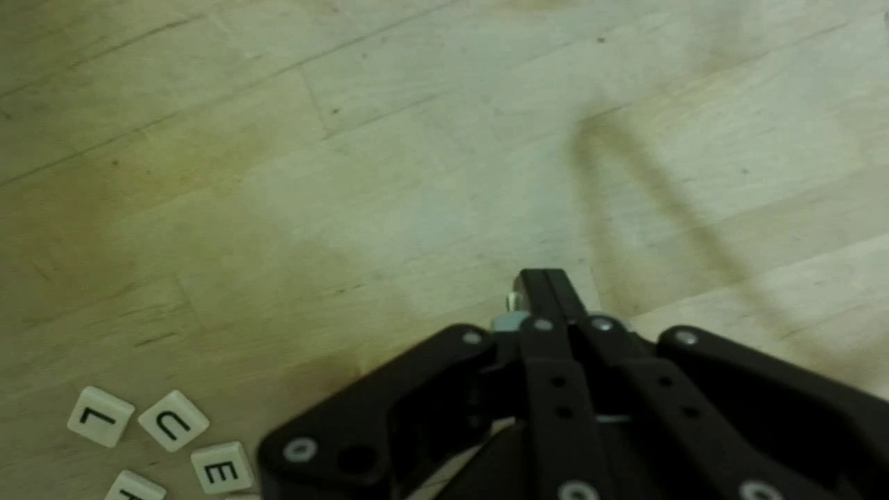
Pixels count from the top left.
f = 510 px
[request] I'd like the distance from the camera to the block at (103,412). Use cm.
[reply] 18.6
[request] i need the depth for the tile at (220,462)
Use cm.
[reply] 19.2
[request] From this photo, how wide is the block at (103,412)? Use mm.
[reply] 19
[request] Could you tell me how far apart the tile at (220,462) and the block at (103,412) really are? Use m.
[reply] 0.046
